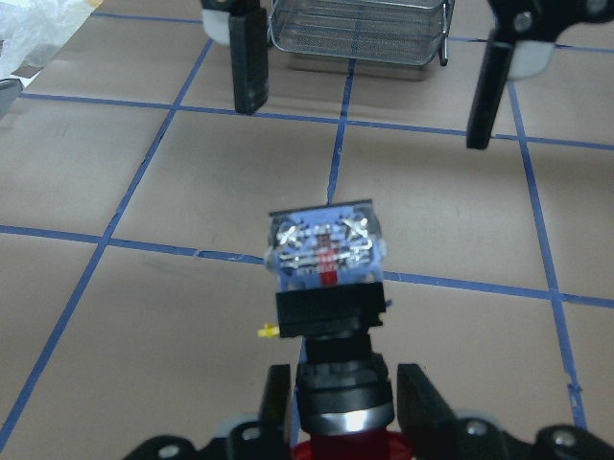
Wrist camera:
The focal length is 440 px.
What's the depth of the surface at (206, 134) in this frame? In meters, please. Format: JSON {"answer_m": 0.592}
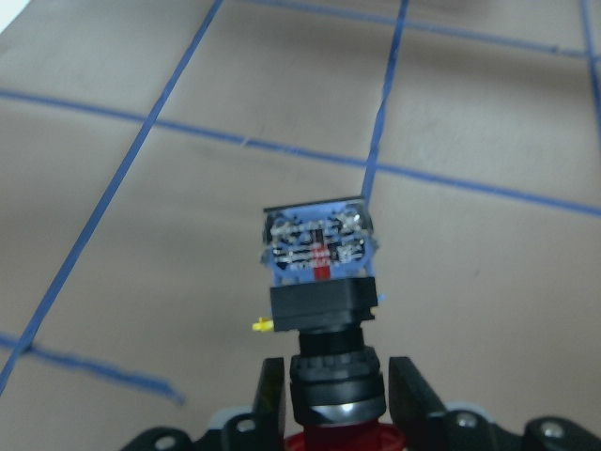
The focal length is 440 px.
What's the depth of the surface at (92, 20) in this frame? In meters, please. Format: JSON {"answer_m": 0.551}
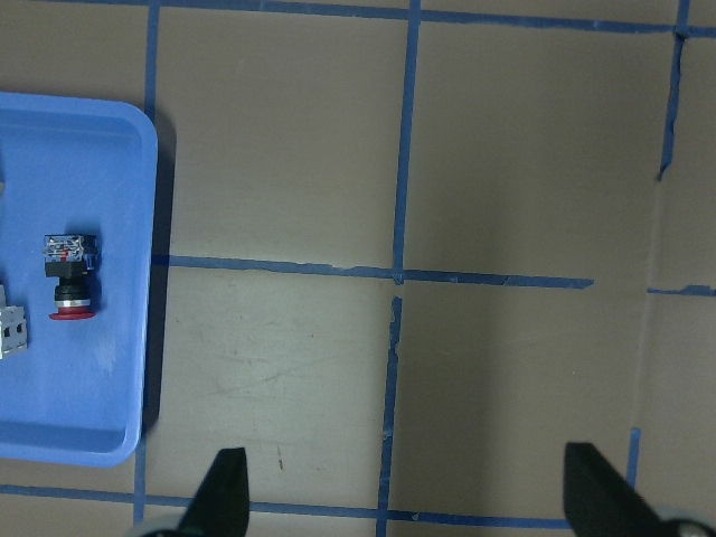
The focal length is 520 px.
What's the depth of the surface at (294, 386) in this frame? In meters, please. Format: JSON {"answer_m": 0.503}
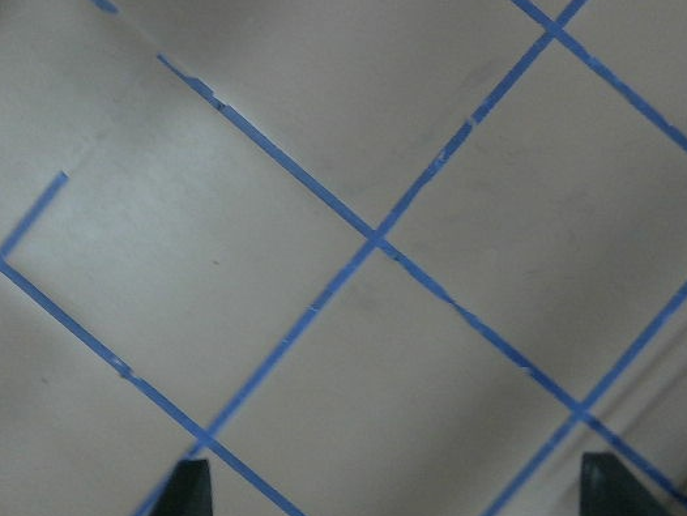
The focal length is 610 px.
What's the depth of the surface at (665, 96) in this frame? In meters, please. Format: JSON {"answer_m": 0.520}
